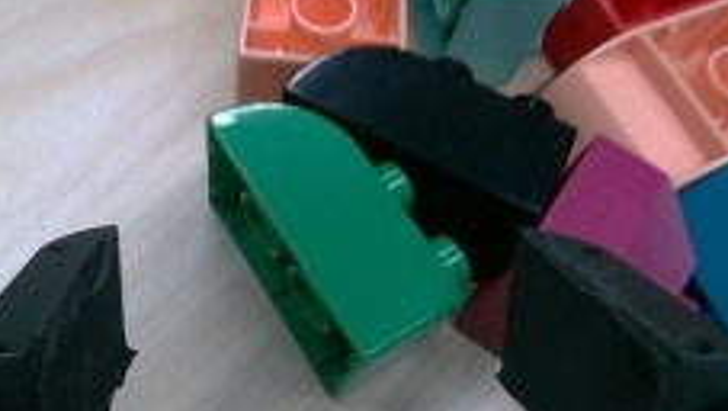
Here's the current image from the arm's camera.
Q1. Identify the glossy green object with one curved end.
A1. A toy building brick

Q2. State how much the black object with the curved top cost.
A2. Can't tell its price from the photo

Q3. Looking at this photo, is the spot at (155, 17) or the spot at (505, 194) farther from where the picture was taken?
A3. the spot at (155, 17)

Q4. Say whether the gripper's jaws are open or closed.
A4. The gripper's jaws are open.

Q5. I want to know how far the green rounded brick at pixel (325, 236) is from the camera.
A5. 11 centimeters

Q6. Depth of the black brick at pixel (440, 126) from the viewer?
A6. 12 centimeters

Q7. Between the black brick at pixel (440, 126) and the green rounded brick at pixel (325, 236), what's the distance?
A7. 3 centimeters

